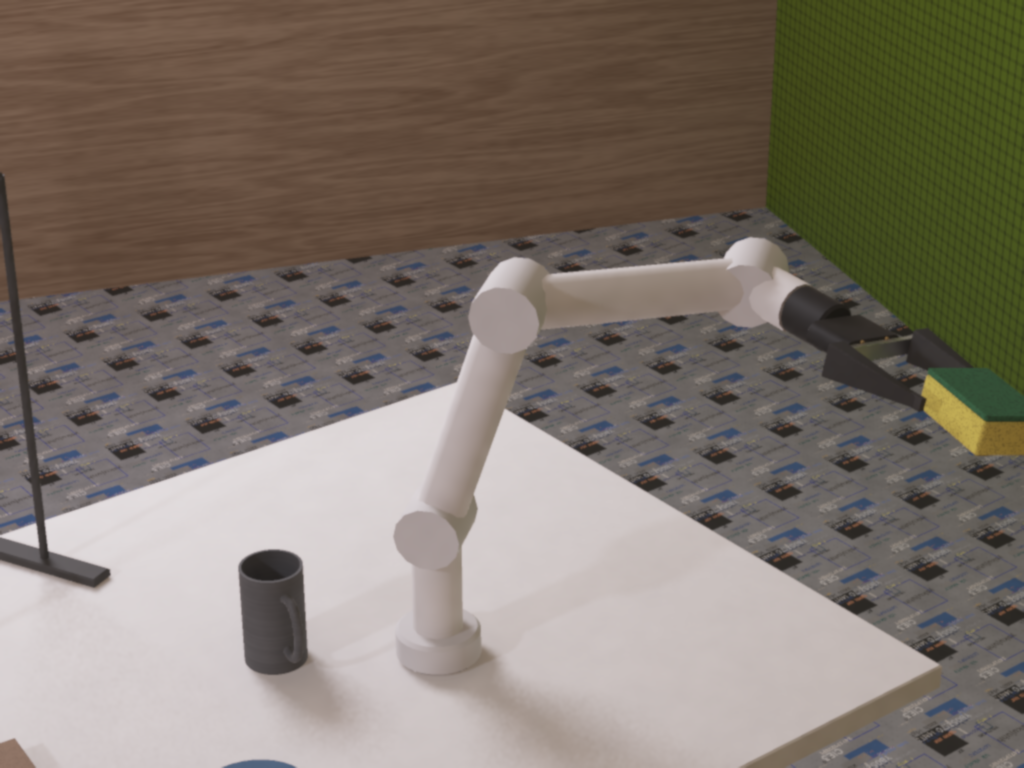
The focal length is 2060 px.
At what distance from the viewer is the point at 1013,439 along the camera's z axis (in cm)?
183.8

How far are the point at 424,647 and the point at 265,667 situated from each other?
6.58 inches

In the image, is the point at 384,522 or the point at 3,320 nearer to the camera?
the point at 384,522

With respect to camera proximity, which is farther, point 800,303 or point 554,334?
point 554,334

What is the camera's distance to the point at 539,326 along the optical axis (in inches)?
76.32

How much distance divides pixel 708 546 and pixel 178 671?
0.626m

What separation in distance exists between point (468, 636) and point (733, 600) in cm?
31.6

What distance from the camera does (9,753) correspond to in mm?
1978

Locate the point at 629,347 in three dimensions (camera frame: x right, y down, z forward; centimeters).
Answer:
(28.9, -9.0, 505.9)

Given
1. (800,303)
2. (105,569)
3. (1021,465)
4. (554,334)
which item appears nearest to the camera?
(800,303)

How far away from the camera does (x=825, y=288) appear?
17.657ft

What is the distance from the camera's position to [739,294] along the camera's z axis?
6.771 ft

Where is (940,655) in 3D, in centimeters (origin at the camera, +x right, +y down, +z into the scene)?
(80.1, 50.7, 384.5)

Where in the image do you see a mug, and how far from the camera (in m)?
(273,611), 2.100 m

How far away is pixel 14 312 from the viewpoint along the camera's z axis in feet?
7.168

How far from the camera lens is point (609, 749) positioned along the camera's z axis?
2.018 meters

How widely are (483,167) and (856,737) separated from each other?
7.886 ft

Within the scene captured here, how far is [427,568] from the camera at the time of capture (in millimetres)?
2081
